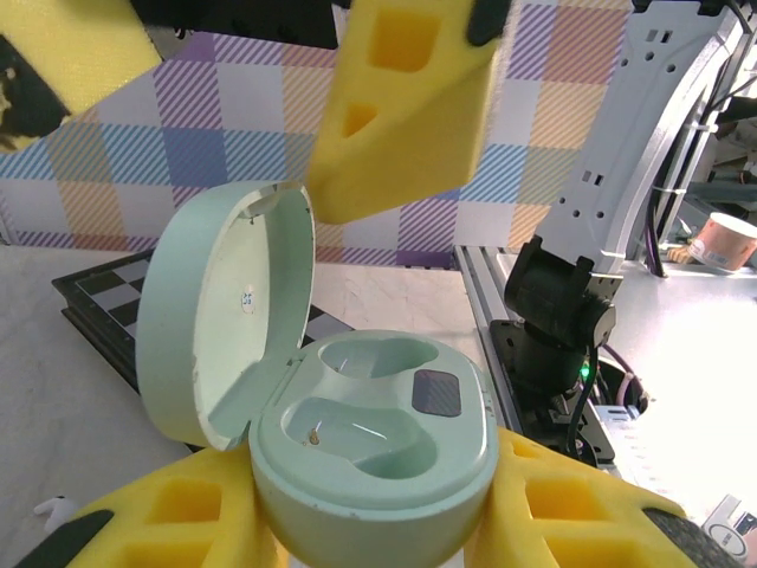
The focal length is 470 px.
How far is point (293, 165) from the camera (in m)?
0.685
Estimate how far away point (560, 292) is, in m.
0.379
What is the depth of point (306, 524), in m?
0.060
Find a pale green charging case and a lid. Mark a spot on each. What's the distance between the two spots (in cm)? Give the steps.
Pale green charging case: at (369, 426), depth ~ 7.3 cm
Lid: at (225, 304), depth ~ 7.9 cm
Offset in the image plane ~ 3.1 cm
Depth offset = 7.9 - 7.3 = 0.6 cm
Distance = sqrt(offset in the image plane**2 + depth offset**2) = sqrt(3.1**2 + 0.6**2) = 3.2 cm
